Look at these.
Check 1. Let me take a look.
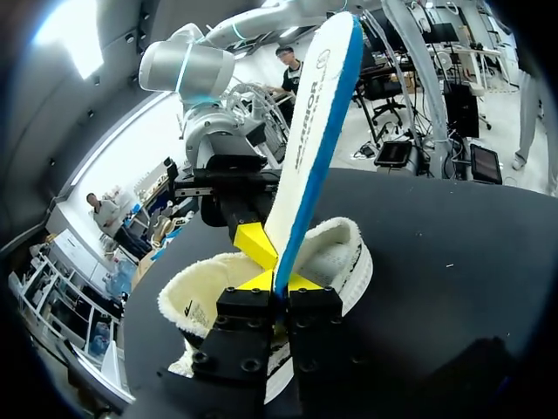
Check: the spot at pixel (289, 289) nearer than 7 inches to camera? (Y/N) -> Y
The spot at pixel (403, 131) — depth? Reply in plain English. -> The depth at the spot at pixel (403, 131) is 36.8 inches.
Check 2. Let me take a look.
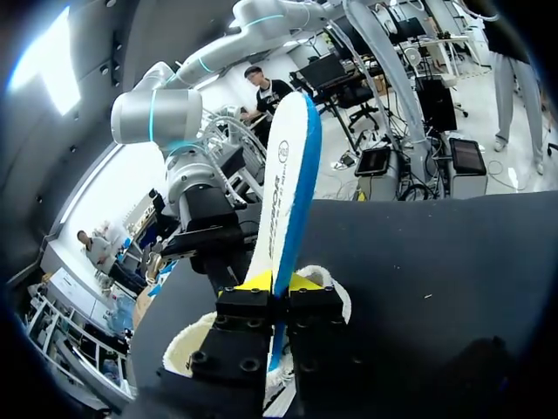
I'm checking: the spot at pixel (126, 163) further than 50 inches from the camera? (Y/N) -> Y
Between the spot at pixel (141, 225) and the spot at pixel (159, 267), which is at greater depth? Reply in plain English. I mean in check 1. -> Depth comparison of the spot at pixel (141, 225) and the spot at pixel (159, 267): the farther is the spot at pixel (141, 225).
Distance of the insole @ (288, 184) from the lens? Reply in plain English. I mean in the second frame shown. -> The depth at the insole @ (288, 184) is 3.2 inches.
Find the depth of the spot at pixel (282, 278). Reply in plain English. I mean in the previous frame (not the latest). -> Relative to the camera, the spot at pixel (282, 278) sits at a depth of 3.6 inches.
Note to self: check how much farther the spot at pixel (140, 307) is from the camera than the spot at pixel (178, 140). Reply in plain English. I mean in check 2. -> The range offset of the spot at pixel (140, 307) beyond the spot at pixel (178, 140) is 28.3 inches.
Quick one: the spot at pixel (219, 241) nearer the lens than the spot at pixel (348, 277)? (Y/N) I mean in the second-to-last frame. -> N
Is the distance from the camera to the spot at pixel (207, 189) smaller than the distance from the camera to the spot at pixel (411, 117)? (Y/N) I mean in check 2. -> Y
